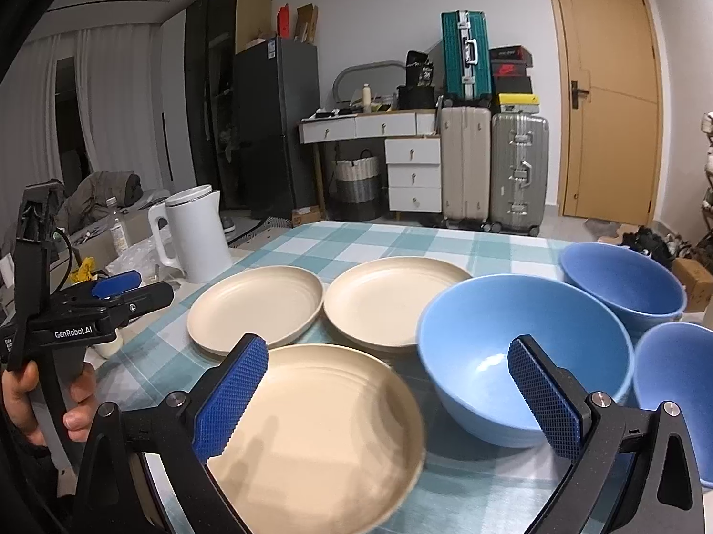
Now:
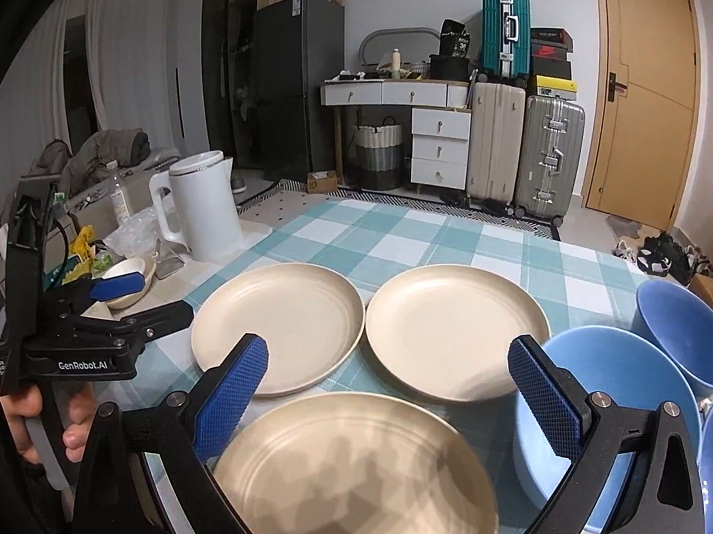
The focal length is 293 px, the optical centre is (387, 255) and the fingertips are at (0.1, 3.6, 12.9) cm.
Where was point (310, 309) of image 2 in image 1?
[283, 298]
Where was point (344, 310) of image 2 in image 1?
[311, 298]
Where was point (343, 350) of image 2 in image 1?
[309, 326]
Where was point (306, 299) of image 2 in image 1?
[282, 295]
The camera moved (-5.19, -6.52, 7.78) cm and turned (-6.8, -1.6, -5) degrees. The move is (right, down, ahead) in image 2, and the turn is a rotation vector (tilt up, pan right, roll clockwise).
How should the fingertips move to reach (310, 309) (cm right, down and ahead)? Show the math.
Same point in image 1: (283, 298)
Lens distortion: small
Without the rotation = (283, 298) rotated by (6.8, 1.6, 5) degrees = (291, 254)
Shift in y = 254 − 309 = -55 px
Pixels from centre = 254 − 255 = -1 px
Depth = (focal length × move down − pixels from centre × move ahead) ÷ shift = (293 × (-6.52) − (-1) × 7.78) ÷ (-55) = (-1910.36 − (-7.78)) ÷ (-55) = -1902.58 ÷ (-55) = 34.6 cm
Right of the camera ≈ -9.4 cm
Down from the camera ≈ 6.6 cm
From the fingertips = (right, down, depth) − fingertips = (-9.4, 6.6, 34.6) − (0.1, 3.6, 12.9) = (-9.5, 3.0, 21.7) cm
Would the fingertips close on that exact spot? no
